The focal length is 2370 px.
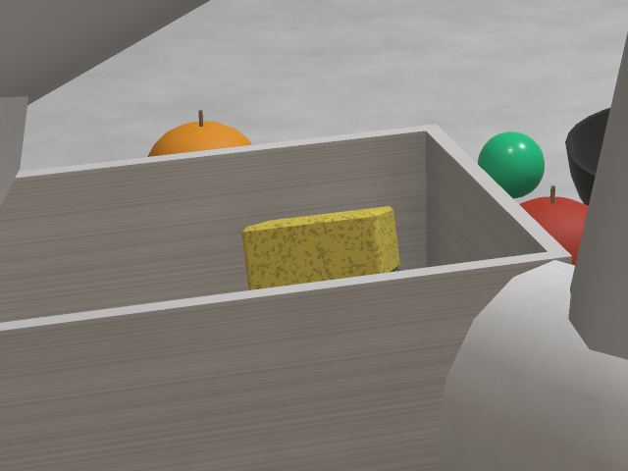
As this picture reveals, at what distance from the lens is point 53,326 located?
1.046 m

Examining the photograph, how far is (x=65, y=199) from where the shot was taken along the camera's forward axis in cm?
123.2

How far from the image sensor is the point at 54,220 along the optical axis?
4.050 feet

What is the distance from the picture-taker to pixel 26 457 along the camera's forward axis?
106.5cm

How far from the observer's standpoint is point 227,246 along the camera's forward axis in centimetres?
126.7

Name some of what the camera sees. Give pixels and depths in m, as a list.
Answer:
- sponge (321, 247): 1.130 m

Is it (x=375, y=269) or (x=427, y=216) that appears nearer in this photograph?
(x=375, y=269)

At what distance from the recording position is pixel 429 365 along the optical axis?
110.5 cm

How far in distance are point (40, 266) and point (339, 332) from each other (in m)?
0.221

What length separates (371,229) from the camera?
1127 millimetres

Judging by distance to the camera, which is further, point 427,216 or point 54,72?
point 427,216

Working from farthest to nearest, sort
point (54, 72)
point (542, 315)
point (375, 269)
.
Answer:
point (375, 269) → point (542, 315) → point (54, 72)

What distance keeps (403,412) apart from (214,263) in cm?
19.7

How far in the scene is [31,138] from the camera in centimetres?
164.1

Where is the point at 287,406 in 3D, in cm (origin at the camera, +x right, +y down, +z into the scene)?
(-1.2, 7.9, 109.2)

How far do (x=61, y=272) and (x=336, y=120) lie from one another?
45.5cm

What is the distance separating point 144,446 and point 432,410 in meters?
0.138

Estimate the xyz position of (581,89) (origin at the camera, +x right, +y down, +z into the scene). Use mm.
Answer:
(194, -106, 1715)
